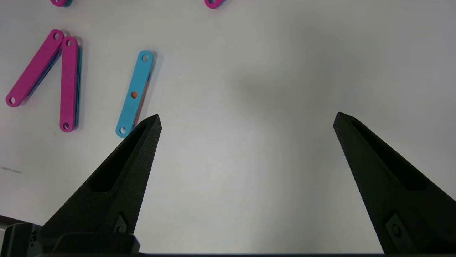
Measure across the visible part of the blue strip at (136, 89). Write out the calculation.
Actual span ≈ 11.9 cm
Edge pixels: (122, 137), (148, 51)
Apparent span = √((148 - 122)² + (137 - 51)²) = 90 px
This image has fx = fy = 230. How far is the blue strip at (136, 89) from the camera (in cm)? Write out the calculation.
Depth = focal length · actual span / apparent span = 230 · 11.9 / 90 = 30.4 cm
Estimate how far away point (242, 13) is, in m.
0.298
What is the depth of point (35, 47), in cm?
32.5
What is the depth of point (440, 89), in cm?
28.6
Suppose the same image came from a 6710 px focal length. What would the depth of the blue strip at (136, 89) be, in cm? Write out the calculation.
Depth = focal length · actual span / apparent span = 6710 · 11.9 / 90 = 887.2 cm
